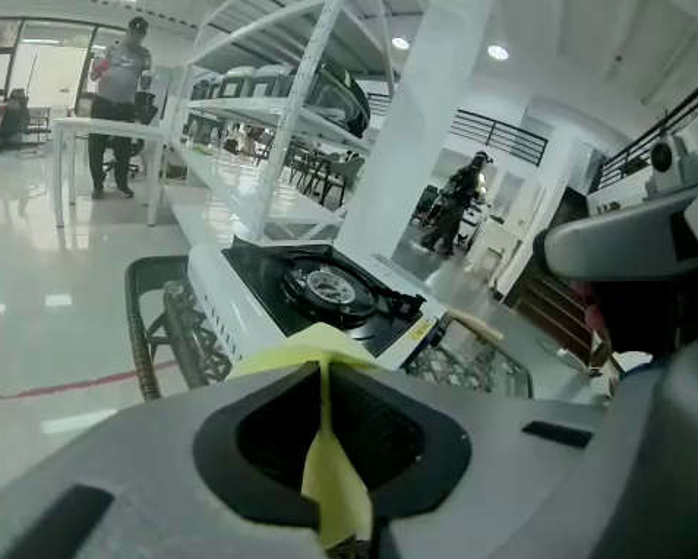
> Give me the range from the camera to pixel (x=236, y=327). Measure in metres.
approximately 0.184 metres
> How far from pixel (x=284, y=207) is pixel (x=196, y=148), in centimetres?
approximately 130.1 centimetres
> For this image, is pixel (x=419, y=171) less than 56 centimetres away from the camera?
no
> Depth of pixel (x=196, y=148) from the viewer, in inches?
approximately 55.7 inches
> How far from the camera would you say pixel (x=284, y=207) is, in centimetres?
approximately 100.6 centimetres
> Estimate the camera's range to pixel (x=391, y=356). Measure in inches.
approximately 9.2 inches
